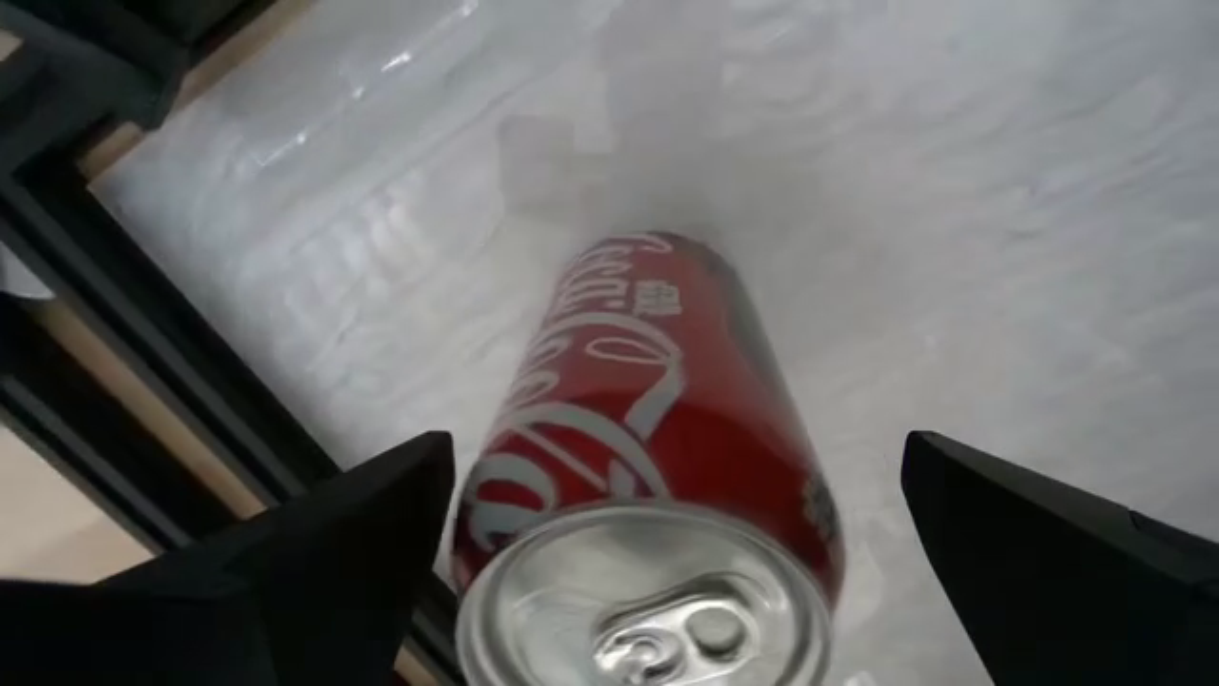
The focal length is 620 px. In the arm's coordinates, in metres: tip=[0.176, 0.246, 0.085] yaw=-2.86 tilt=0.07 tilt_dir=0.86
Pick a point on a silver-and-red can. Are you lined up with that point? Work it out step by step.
Silver-and-red can: pixel (650, 540)
Spot straight below the gripper: (671, 456)
Error right in the picture ≈ -0.004 m
Error up in the picture ≈ 0.006 m (measured in the arm's xy plane; from this camera angle, the point appears below the landing spot)
Picture right, in the arm's axes = (cos(yaw), sin(yaw)) = (cos(-2.86), sin(-2.86)) = (-0.961, -0.278)
Picture up, in the arm's axes = (-sin(yaw), cos(yaw)) = (0.278, -0.961)
Move = error right × picture right + error up × picture up = -0.004 × (-0.961, -0.278) + 0.006 × (0.278, -0.961) = (0.006, -0.005) m
Target = tip + move = (0.176, 0.246) + (0.006, -0.005) = (0.182, 0.241) m
Distance to move = √(0.006² + (-0.005)²) = 0.008 m
Lined up (within 0.02 m)? 0.008 < 0.02, so yes
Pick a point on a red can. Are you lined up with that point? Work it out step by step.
Red can: pixel (650, 412)
Spot straight below the gripper: (671, 456)
Error right in the picture ≈ -0.005 m
Error up in the picture ≈ 0.016 m
Picture right, in the arm's axes = (cos(yaw), sin(yaw)) = (cos(-2.86), sin(-2.86)) = (-0.961, -0.278)
Picture up, in the arm's axes = (-sin(yaw), cos(yaw)) = (0.278, -0.961)
Move = error right × picture right + error up × picture up = -0.005 × (-0.961, -0.278) + 0.016 × (0.278, -0.961) = (0.009, -0.014) m
Target = tip + move = (0.176, 0.246) + (0.009, -0.014) = (0.185, 0.232) m
Distance to move = √(0.009² + (-0.014)²) = 0.017 m
Lined up (within 0.02 m)? 0.017 < 0.02, so yes
